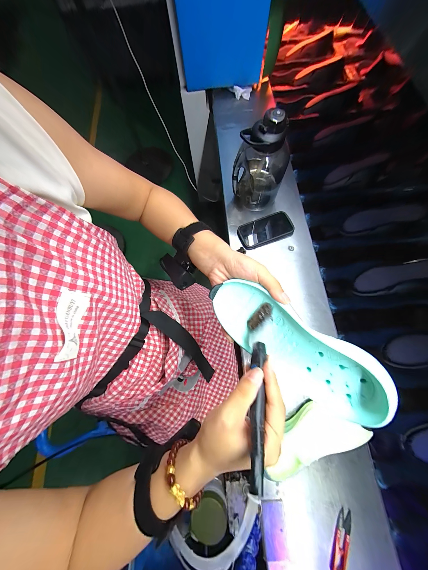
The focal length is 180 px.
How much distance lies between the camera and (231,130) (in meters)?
0.657

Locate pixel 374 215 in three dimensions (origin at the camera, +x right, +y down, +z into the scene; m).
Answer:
(0.472, -0.204, 0.540)

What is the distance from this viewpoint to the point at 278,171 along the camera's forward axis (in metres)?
0.469

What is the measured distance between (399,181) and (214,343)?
0.813 m

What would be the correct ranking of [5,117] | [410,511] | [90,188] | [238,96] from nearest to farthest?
[5,117]
[90,188]
[410,511]
[238,96]

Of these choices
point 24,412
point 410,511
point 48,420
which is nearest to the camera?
point 24,412

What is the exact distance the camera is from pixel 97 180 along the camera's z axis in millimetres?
221

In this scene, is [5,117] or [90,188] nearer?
[5,117]

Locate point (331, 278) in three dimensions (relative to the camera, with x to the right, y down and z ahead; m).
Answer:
(0.355, -0.019, 0.552)

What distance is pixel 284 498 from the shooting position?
36.1 centimetres

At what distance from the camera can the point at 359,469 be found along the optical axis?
0.372 metres

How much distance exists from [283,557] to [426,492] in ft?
1.187

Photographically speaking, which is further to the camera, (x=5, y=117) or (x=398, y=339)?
(x=398, y=339)

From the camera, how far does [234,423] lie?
161 millimetres

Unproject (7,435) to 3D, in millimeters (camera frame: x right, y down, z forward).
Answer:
(-160, 117, 142)

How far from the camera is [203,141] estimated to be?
0.929 meters

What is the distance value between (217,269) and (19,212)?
0.189 meters

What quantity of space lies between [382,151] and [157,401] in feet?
3.176

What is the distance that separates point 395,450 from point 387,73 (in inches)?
51.03

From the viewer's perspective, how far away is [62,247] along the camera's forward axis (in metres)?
0.167

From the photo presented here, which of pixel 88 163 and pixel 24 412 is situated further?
pixel 88 163

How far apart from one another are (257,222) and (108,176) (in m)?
0.408

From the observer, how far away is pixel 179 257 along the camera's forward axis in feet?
0.938
